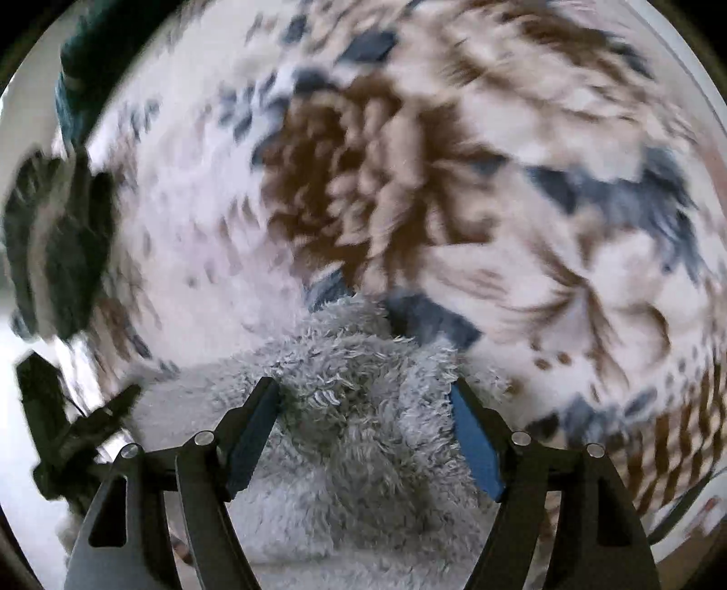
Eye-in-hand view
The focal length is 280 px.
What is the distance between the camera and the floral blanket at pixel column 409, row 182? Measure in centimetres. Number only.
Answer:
10.9
